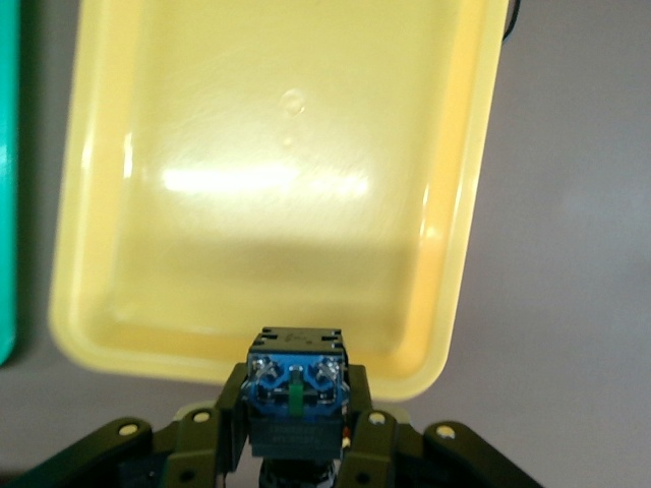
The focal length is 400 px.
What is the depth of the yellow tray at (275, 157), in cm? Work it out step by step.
Physical span ≈ 26.5 cm
Edge pixels: (66, 161), (473, 202)
Apparent span = sqrt((473 - 66)^2 + (202 - 161)^2) = 409 px
Depth = focal length * physical span / apparent span = 400 * 26.5 / 409 = 25.9 cm
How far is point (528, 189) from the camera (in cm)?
30.4
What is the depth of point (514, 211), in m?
0.304
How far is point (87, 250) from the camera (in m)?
0.255
